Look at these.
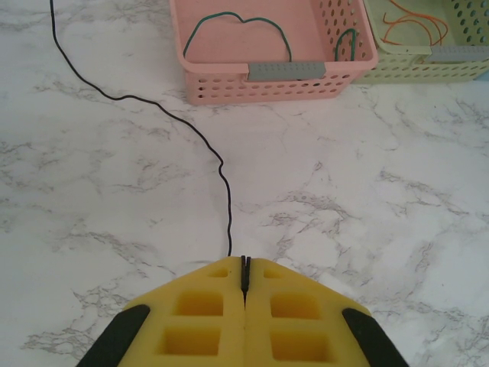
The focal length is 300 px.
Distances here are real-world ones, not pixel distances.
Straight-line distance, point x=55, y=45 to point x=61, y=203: nineteen centimetres.
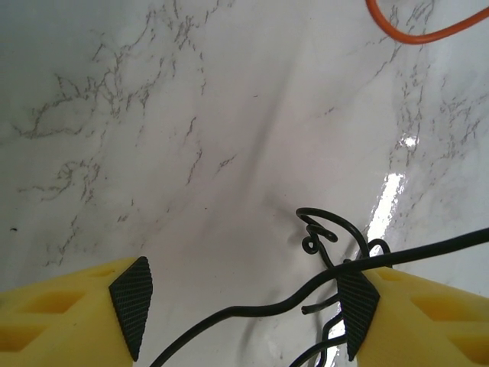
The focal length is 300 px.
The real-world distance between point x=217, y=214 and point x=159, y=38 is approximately eight centimetres.
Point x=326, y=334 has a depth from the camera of thirteen centimetres.
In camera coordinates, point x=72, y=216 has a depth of thirteen centimetres.
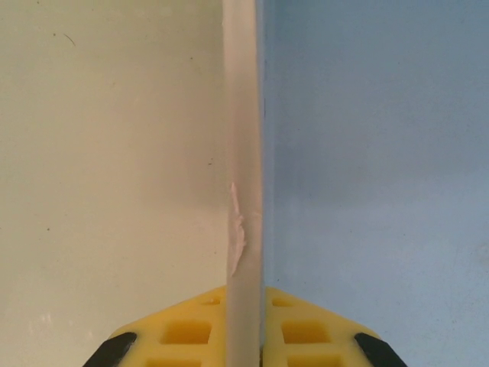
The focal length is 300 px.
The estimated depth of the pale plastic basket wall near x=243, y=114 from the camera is seven centimetres.
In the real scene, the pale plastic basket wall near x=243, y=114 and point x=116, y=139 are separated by nine centimetres, point to point.
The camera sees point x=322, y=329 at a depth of seven centimetres.
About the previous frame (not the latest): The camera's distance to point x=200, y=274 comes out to thirteen centimetres.
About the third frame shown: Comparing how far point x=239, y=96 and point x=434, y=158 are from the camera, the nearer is point x=239, y=96.
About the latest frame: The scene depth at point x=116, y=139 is thirteen centimetres.
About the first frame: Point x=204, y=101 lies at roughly thirty-five centimetres from the camera.
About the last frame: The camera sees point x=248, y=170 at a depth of six centimetres.
